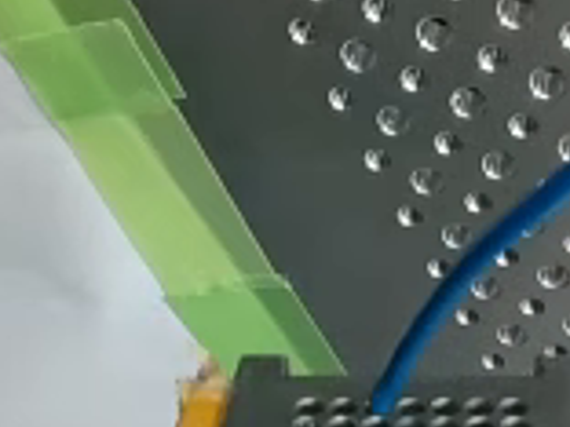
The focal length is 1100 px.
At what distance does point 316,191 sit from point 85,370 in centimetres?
13.5

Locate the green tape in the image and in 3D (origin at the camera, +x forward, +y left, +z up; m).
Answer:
[158, 198], at (0.315, 0.035, 0.004)

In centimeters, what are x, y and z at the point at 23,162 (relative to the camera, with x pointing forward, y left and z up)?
(32.3, 7.4, 1.4)

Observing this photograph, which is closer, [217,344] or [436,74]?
[436,74]

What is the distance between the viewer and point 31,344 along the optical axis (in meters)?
0.39

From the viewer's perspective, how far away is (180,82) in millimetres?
283

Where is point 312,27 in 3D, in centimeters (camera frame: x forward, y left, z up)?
(25.9, -0.7, 4.3)

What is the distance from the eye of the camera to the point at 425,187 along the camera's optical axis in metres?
0.28

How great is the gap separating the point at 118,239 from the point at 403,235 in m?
0.09

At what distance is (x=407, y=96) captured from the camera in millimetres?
264

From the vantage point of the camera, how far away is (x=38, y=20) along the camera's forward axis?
283 millimetres

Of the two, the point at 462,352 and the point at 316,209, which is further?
the point at 462,352

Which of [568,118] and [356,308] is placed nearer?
[568,118]

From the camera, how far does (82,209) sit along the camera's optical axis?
32.9 centimetres

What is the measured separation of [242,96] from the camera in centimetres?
28.0

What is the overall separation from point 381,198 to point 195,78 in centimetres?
5.7

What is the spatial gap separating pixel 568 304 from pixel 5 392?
22.1cm

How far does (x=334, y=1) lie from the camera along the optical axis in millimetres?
253
